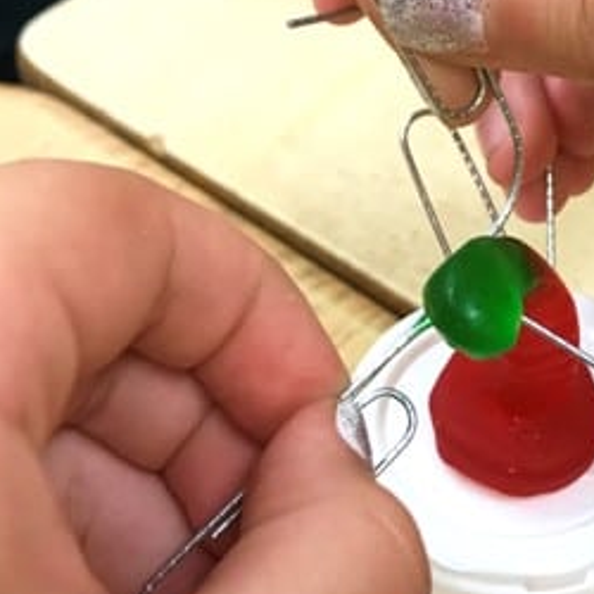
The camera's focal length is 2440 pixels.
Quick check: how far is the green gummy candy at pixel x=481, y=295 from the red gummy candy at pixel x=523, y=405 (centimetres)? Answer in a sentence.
The red gummy candy at pixel x=523, y=405 lies at a distance from the green gummy candy at pixel x=481, y=295 of about 1.7 centimetres.
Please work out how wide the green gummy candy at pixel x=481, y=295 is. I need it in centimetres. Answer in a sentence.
Measured across, the green gummy candy at pixel x=481, y=295 comes to 1.5 centimetres.
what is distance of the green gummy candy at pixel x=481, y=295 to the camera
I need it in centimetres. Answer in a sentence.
The depth of the green gummy candy at pixel x=481, y=295 is 28.9 centimetres.
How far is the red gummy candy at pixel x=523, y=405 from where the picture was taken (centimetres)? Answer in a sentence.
Relative to the camera, the red gummy candy at pixel x=523, y=405 sits at a depth of 29.9 centimetres.
